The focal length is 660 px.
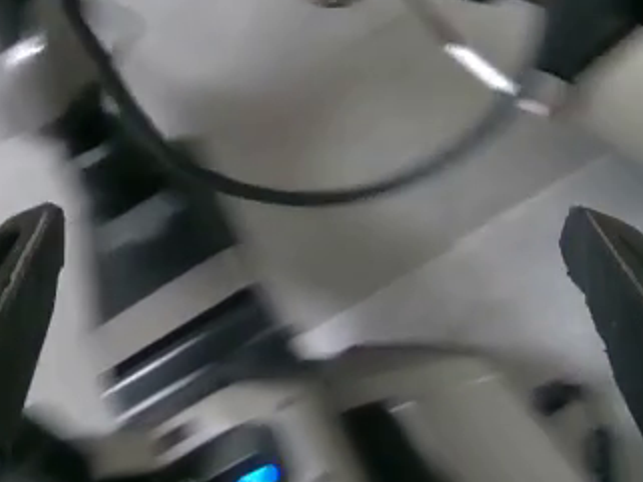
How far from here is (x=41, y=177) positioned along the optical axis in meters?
0.791

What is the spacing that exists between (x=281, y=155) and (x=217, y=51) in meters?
0.168

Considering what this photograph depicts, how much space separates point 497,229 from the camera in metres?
0.983

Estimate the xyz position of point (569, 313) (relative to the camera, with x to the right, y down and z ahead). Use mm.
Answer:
(311, 92, 855)

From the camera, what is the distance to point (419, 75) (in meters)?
0.854

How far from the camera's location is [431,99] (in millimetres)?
883

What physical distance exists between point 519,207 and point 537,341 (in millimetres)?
224

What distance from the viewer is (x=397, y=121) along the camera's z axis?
2.913 ft

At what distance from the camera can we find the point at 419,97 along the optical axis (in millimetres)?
874

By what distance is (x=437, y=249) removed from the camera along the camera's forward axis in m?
1.015

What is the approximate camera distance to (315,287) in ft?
3.322

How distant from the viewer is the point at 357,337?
1.002m

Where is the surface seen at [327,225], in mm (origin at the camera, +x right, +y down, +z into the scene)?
(6, -23, 957)

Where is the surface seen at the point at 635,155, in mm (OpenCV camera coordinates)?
(424, -117, 923)
